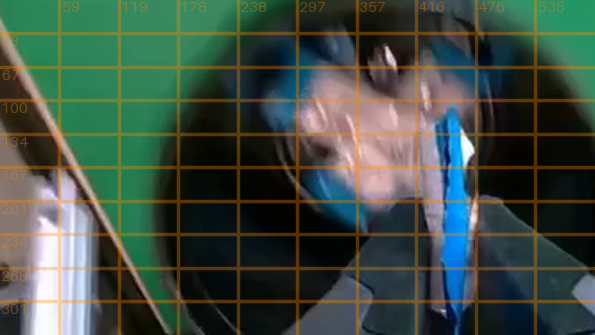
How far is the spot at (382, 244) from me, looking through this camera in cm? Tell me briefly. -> Approximately 8.3 cm.
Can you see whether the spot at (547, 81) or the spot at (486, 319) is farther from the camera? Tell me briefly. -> The spot at (547, 81) is further.
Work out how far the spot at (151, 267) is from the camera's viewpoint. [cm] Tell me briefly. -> 34.0 cm, roughly.
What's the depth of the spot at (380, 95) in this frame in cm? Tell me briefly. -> About 25.5 cm from the camera.
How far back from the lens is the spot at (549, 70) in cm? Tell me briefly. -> 15.7 cm, roughly.
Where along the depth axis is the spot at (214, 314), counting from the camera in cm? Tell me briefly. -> Roughly 21.5 cm from the viewpoint.
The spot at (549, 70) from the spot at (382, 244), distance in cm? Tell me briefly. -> Straight line: 10.3 cm.
